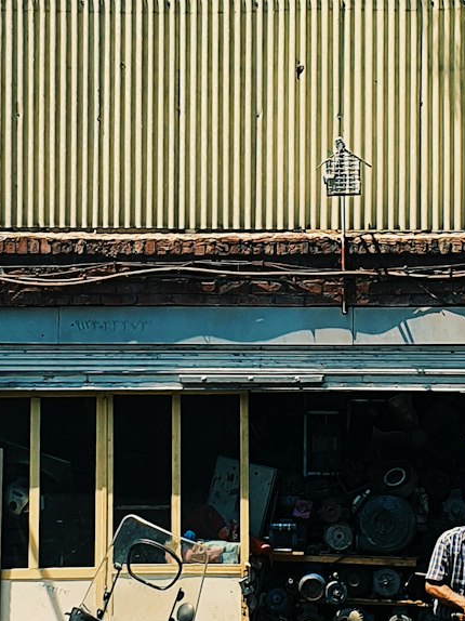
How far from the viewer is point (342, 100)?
1178 centimetres

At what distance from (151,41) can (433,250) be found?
2571 mm

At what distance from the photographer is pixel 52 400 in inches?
468

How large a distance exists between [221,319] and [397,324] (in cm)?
126

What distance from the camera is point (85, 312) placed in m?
11.7

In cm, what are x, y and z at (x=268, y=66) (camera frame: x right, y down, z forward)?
(27, -179, 1181)

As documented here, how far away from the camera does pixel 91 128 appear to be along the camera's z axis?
1182 cm

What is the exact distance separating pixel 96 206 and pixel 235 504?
2413mm

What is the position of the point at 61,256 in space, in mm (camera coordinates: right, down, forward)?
(-1234, -386, 11615)

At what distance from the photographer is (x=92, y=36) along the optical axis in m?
11.8

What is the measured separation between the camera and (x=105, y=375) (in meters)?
11.7

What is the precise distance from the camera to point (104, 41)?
38.9ft

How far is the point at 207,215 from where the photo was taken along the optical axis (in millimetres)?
11737

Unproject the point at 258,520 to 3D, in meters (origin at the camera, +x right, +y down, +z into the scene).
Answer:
(0.20, 1.56, 12.07)

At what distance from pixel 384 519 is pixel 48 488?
2.50 m

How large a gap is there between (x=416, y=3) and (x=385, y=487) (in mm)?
3617

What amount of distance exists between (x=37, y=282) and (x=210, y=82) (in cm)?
195

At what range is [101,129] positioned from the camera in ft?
38.8
